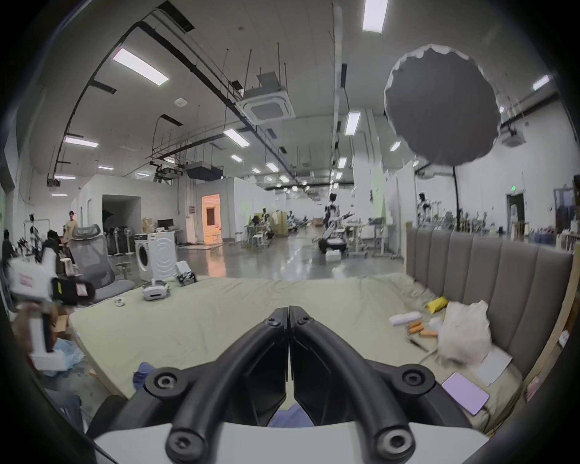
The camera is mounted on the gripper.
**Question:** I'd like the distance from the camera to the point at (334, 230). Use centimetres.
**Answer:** 450.2

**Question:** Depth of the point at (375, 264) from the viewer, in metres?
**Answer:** 3.045

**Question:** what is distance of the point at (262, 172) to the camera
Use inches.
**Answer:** 319.3

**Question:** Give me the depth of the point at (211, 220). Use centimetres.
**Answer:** 758.5

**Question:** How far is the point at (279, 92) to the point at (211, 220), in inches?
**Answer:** 251.9

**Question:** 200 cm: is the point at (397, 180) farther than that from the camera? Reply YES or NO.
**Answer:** YES

